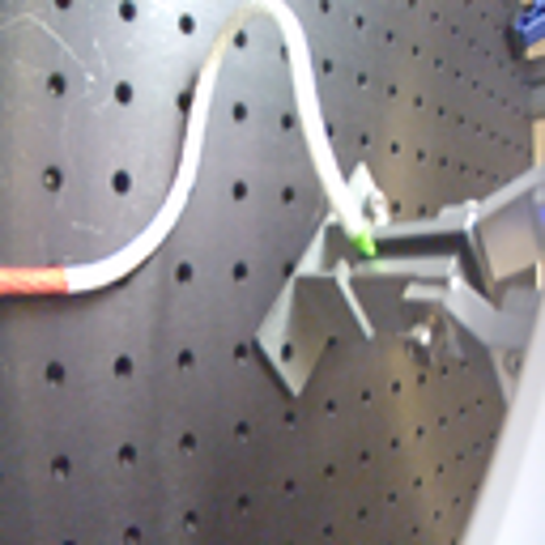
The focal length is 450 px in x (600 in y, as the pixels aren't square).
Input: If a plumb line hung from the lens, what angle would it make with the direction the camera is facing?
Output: 35°
